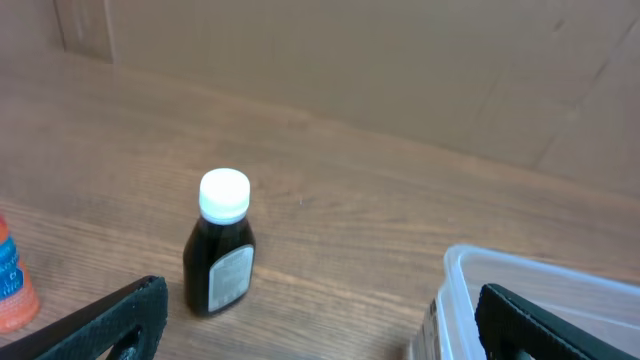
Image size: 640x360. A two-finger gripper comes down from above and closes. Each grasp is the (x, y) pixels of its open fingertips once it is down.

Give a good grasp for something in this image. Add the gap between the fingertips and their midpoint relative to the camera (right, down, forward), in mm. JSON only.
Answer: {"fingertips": [[184, 203], [261, 240]], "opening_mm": 59, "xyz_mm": [-65, 26, 211]}

